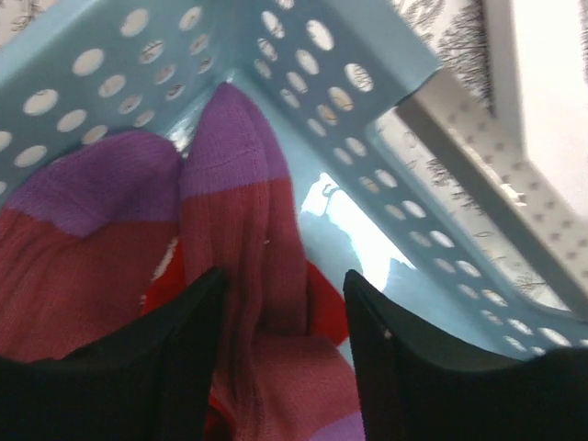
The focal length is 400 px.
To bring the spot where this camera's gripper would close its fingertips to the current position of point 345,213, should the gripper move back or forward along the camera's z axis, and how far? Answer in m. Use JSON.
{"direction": "forward", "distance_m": 0.021}

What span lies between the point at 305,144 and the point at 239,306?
0.07m

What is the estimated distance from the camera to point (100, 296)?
0.14 m

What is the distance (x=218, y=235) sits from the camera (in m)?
0.15

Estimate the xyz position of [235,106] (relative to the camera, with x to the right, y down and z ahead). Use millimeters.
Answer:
(-23, -45, 156)

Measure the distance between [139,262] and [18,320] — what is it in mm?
44

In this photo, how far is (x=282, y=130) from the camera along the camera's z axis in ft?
0.54

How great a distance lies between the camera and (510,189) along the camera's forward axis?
95mm

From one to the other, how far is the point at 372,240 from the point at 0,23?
6.82 inches

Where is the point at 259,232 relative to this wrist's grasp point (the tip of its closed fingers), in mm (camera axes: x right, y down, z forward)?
(-10, -16, 3)

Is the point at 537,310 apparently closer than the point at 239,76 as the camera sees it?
Yes

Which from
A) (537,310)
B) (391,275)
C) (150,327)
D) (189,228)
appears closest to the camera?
(150,327)

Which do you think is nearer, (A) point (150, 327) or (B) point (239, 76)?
(A) point (150, 327)

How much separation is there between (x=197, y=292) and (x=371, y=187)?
75 mm

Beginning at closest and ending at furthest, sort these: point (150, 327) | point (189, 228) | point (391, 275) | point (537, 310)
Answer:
point (150, 327) → point (537, 310) → point (189, 228) → point (391, 275)

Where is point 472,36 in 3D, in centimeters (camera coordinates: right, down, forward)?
(8.0, -8.3, 17.8)

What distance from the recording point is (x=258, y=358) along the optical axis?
143mm

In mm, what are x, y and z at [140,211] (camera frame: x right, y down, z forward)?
(-58, -3, 148)

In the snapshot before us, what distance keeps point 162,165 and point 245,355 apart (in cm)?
7.5

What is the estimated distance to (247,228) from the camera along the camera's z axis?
0.15m

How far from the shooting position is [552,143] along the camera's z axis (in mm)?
166

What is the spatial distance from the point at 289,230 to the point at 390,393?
8.9 cm

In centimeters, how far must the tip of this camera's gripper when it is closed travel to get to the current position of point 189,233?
3.9

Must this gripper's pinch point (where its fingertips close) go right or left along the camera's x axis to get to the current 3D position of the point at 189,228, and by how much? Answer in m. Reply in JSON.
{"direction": "left", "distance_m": 0.036}

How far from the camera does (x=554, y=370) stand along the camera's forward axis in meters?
0.04

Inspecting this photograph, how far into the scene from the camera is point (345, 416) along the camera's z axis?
0.15m
